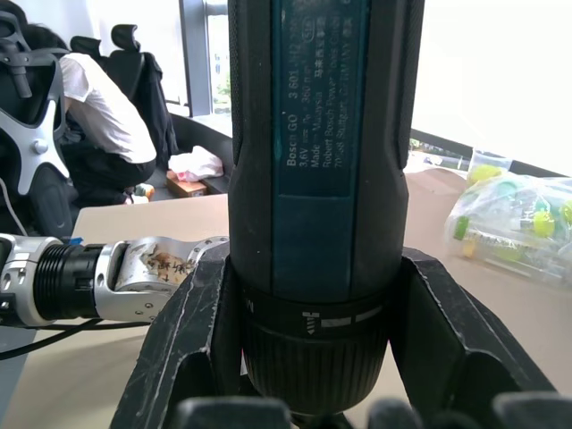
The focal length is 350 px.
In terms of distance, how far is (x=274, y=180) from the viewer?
64 mm

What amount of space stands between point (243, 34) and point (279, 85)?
0.44 inches

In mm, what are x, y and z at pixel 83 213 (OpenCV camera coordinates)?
(-331, 3, 571)

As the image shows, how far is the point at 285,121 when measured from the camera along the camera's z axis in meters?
0.061

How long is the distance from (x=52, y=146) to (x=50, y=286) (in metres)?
1.146

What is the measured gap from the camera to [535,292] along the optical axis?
44.1 cm

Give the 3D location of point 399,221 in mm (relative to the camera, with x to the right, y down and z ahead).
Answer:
(23, 2, 70)

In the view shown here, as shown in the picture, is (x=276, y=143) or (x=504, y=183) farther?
(x=504, y=183)

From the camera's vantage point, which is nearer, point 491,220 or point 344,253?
point 344,253

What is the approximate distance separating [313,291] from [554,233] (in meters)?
0.523

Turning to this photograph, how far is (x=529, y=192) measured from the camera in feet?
1.664

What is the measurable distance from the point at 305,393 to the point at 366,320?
0.024 m

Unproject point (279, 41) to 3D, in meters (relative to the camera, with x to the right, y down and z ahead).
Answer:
(-0.001, -0.028, 0.058)

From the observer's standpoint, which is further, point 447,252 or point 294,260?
point 447,252

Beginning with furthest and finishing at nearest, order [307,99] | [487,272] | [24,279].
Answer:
[487,272] > [24,279] > [307,99]

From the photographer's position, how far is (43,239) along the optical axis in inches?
11.06

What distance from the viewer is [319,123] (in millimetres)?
61

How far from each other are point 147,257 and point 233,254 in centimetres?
23.1

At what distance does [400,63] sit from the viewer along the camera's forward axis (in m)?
0.061

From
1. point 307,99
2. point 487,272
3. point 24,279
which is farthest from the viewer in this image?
point 487,272

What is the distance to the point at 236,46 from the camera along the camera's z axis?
63 mm

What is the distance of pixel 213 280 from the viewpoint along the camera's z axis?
0.071 m

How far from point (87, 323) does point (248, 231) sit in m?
0.316
